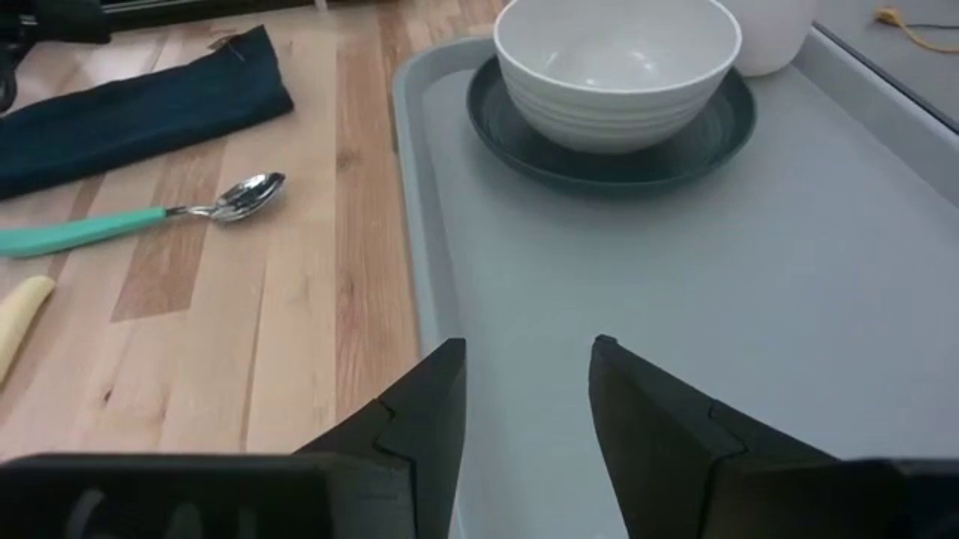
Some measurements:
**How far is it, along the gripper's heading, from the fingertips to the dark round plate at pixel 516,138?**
The fingertips would come level with the dark round plate at pixel 516,138 after a forward move of 269 millimetres.

